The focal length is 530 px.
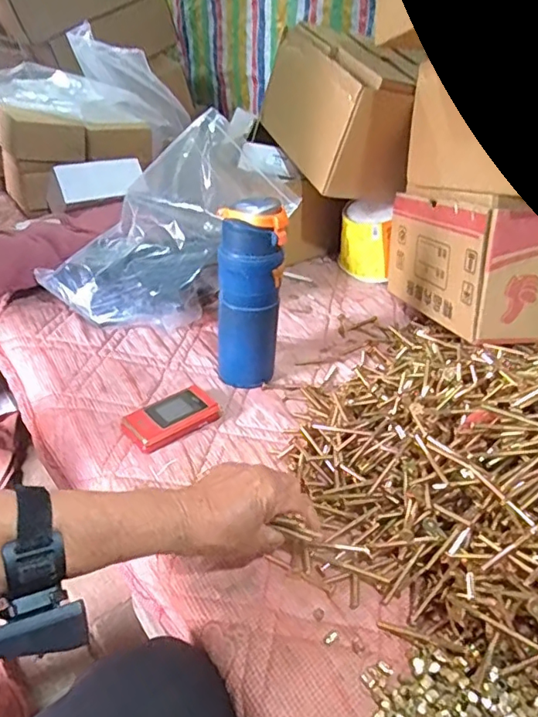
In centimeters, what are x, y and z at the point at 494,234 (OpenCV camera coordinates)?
(26.4, -14.5, 62.5)

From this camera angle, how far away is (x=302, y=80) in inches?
34.64

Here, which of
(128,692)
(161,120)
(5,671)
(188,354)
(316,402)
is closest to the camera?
(128,692)

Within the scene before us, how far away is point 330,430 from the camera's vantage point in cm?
56.9

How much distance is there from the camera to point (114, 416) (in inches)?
24.40

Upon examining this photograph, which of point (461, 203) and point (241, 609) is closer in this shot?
point (241, 609)

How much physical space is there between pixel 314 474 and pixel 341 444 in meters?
0.04

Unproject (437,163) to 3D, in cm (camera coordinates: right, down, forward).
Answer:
(23.8, -27.6, 75.6)

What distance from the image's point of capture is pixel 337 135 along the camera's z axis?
31.22 inches

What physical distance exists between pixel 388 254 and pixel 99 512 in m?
0.68

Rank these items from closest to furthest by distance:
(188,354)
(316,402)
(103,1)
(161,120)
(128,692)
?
(128,692)
(316,402)
(188,354)
(161,120)
(103,1)

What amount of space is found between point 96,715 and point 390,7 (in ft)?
2.60

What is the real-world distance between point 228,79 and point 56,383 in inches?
52.44

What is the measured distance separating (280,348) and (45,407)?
1.048 ft

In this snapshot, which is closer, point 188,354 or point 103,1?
point 188,354

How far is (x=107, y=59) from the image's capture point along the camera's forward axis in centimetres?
114.4

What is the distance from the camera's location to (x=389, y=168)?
86.6 cm

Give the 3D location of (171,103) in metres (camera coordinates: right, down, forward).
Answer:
(-0.236, -0.619, 1.300)

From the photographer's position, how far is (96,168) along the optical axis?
39.26 inches

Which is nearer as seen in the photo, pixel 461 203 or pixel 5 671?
pixel 461 203

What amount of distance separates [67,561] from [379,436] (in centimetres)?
31.8

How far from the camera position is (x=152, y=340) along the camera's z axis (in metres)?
0.76

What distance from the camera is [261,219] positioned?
1.858 ft
